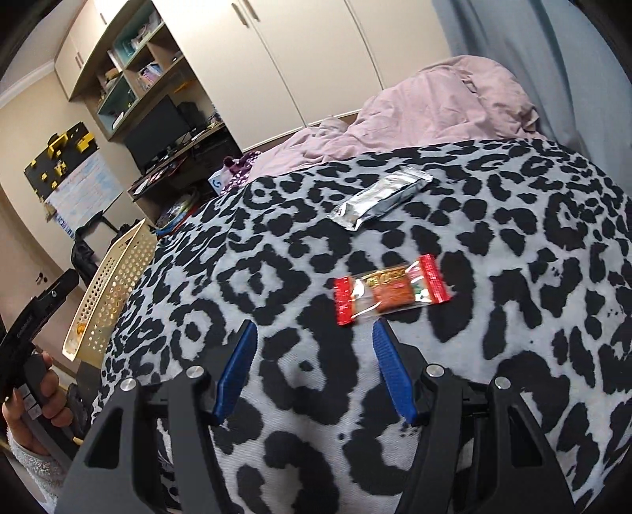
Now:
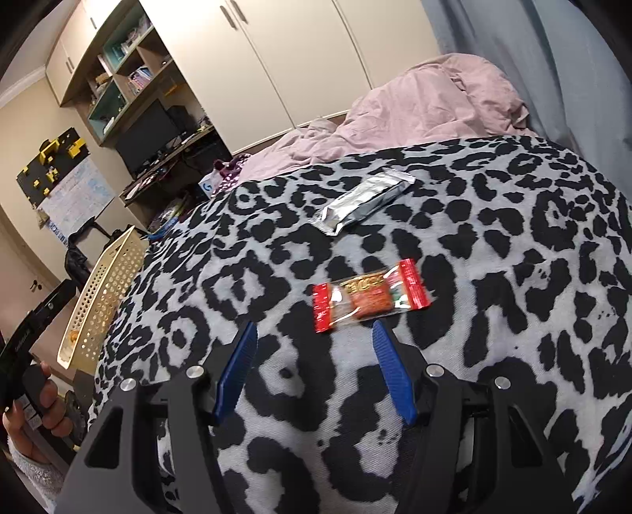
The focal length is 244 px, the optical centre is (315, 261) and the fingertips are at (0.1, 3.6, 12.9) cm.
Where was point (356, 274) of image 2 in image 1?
[376, 268]
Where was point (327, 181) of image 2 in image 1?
[344, 177]
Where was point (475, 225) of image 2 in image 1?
[491, 223]
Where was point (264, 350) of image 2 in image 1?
[283, 344]
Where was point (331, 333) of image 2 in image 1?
[353, 327]
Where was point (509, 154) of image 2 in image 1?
[522, 156]
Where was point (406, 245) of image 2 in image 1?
[425, 241]
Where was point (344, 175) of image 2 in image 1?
[361, 173]
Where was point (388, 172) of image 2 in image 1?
[405, 171]
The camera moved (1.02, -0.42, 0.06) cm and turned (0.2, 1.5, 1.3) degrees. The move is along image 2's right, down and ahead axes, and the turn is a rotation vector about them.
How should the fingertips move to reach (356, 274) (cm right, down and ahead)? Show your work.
In image 1: (376, 268)
Lens distortion: too large to triangulate
Depth ≈ 16.5 cm
Right of the camera = (x - centre x) × depth / focal length = (356 - 315) × 16.5 / 244 = 2.8 cm
Down from the camera = (y - centre y) × depth / focal length = (274 - 261) × 16.5 / 244 = 0.9 cm
Offset = (right, down, depth) - fingertips = (2.8, 0.9, 16.5) - (0.1, 3.6, 12.9) = (2.7, -2.7, 3.6) cm
Between the fingers? no
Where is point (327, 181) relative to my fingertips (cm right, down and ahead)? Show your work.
In image 1: (344, 177)
Lens distortion: small
Without the rotation = (344, 177) rotated by (-0.2, -1.5, -1.3) degrees = (336, 178)
Disparity in x = 336 - 327 = 9 px, too small to triangulate
Depth ≈ 26.6 cm
Right of the camera ≈ 1.4 cm
Down from the camera ≈ -9.0 cm
Offset = (right, down, depth) - fingertips = (1.4, -9.0, 26.6) - (0.1, 3.6, 12.9) = (1.3, -12.6, 13.7) cm
Between the fingers? no
